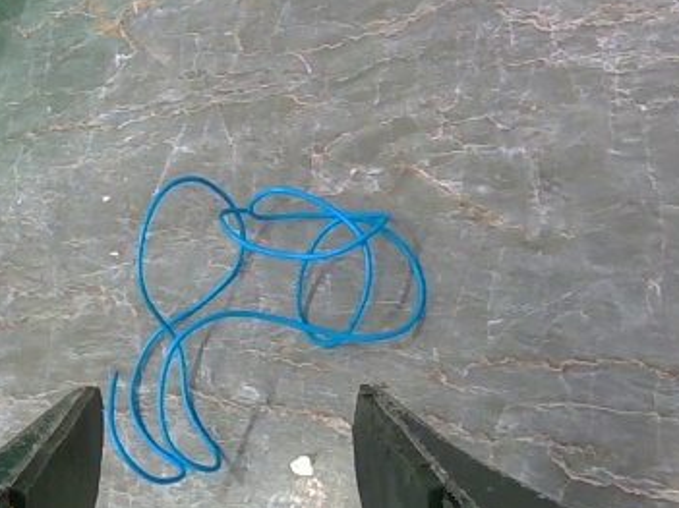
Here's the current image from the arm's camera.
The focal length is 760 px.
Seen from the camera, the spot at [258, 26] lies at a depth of 31 cm.
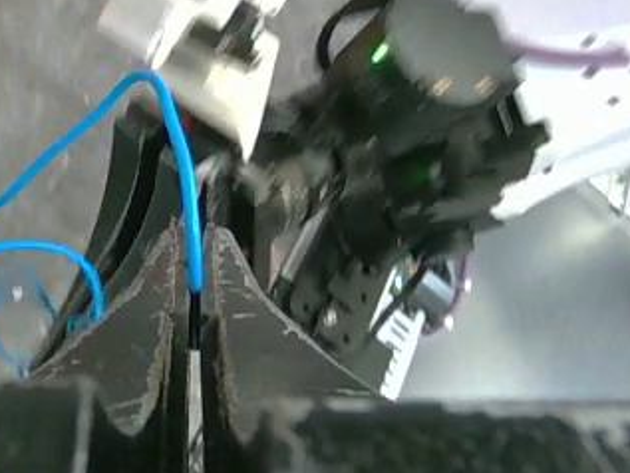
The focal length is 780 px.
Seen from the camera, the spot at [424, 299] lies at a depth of 68 cm.
